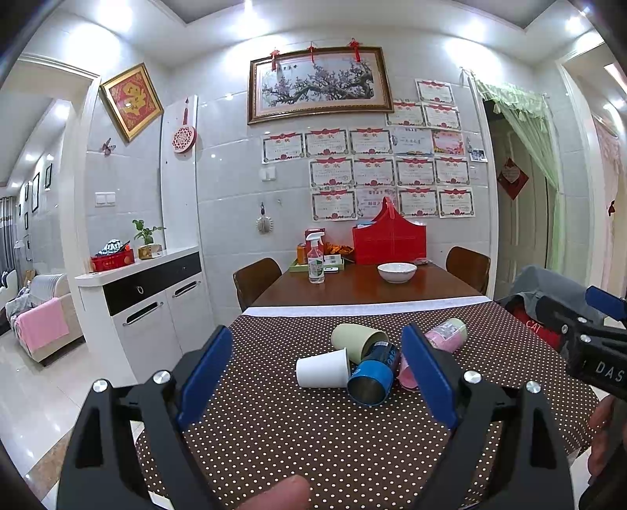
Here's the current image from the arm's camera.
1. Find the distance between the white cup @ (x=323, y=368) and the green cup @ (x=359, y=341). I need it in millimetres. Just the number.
88
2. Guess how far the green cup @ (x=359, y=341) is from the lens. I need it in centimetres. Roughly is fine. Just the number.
42
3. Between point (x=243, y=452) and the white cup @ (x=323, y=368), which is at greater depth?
white cup @ (x=323, y=368)
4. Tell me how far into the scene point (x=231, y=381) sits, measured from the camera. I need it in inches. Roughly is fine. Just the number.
16
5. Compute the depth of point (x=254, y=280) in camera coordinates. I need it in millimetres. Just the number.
1099
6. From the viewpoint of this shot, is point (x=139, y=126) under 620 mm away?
nope
